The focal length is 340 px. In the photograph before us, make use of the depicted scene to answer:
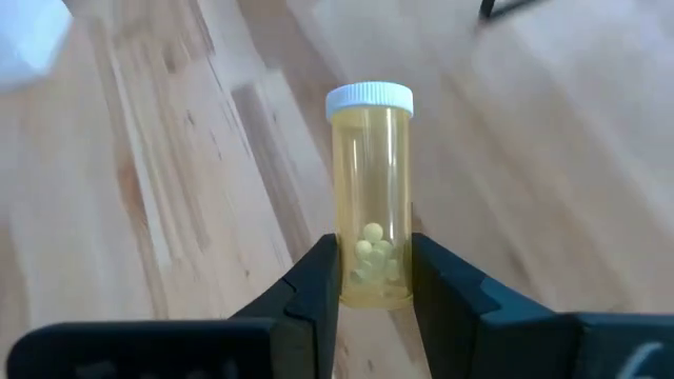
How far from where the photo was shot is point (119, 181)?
0.835ft

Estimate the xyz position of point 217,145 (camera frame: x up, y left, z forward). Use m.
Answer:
(0.032, 0.095, 0.255)

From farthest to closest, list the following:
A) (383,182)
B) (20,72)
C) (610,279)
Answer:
(20,72) → (610,279) → (383,182)

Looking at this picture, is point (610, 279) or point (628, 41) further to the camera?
point (628, 41)

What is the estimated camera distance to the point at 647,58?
0.239 meters

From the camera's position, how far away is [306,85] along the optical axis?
0.263 m

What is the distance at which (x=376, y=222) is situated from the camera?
10.0 cm

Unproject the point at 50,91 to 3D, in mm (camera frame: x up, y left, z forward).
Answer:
(84, 252, 288)

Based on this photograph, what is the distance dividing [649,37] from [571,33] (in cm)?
5.2

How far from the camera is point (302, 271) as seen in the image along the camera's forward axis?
0.257 ft

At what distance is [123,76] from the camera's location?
0.285 meters

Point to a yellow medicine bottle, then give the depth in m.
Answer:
(369, 199), 0.100 m

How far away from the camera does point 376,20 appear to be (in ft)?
0.901

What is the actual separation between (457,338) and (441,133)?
19.1 centimetres

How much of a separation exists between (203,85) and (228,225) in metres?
0.120

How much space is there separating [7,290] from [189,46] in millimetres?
224

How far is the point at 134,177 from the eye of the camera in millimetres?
254

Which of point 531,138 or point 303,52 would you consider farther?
point 303,52
